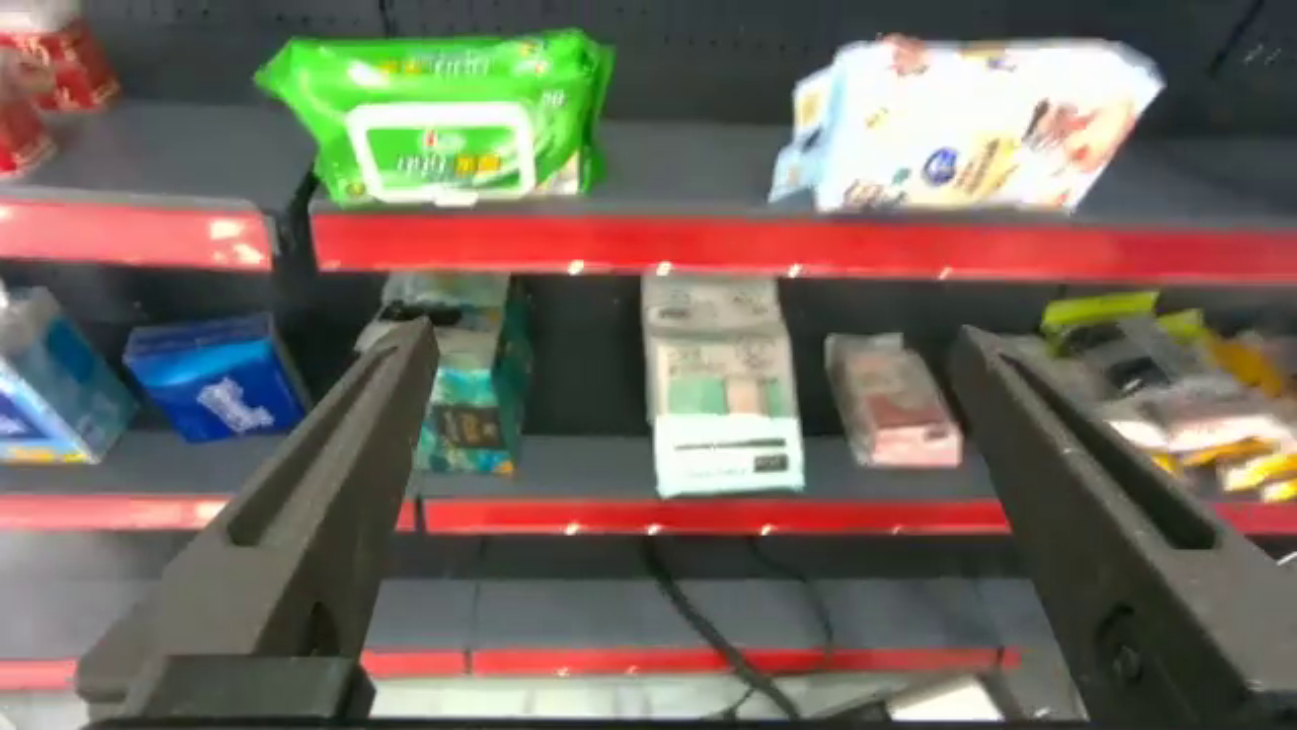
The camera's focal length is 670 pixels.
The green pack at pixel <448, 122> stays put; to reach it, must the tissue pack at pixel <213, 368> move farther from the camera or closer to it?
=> Closer
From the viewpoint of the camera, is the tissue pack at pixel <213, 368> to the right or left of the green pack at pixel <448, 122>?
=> Left
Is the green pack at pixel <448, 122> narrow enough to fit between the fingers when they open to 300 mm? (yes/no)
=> Yes
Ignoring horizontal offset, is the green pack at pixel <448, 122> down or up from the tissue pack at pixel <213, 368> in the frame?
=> Up
